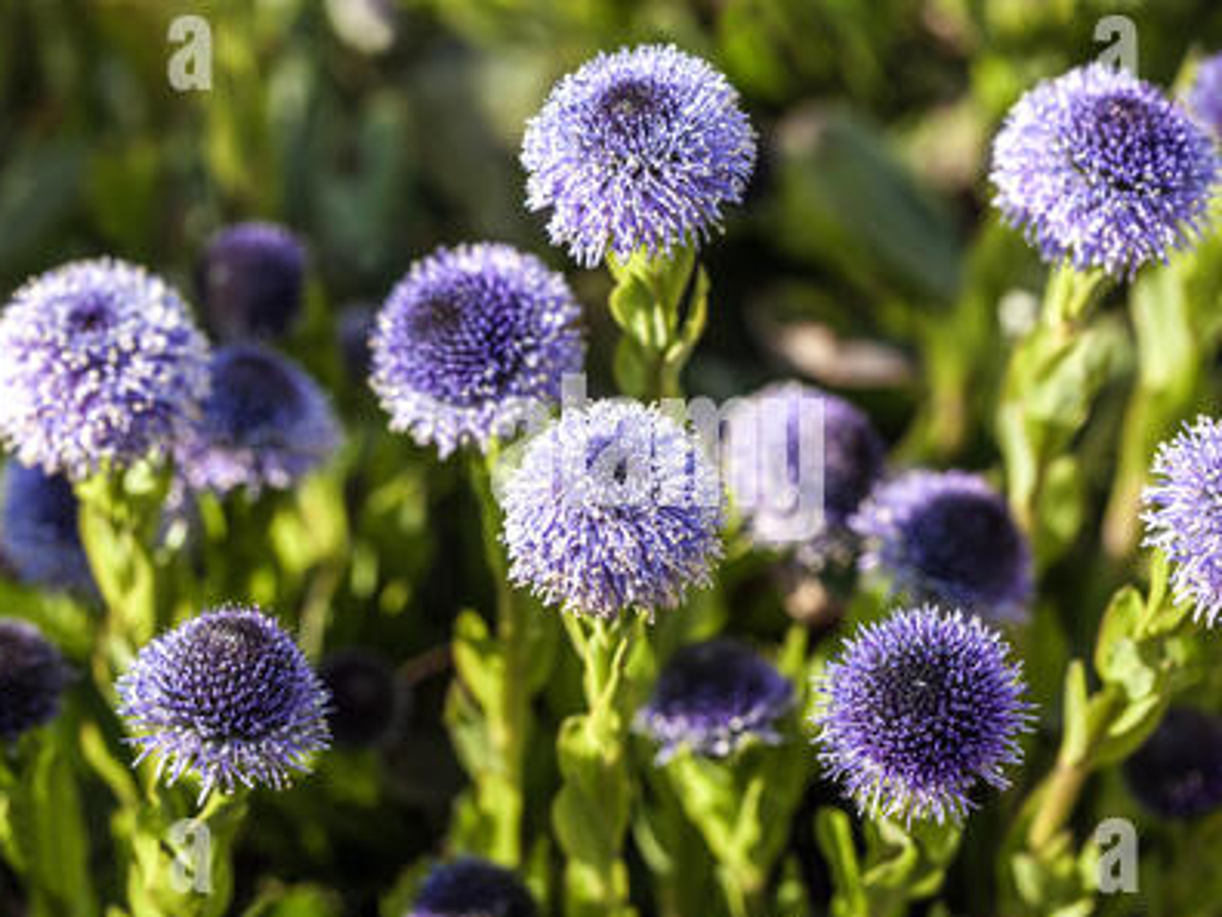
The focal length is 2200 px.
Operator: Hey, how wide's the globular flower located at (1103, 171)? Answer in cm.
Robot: 1.9cm
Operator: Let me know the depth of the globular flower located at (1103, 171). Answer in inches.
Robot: 7.4in
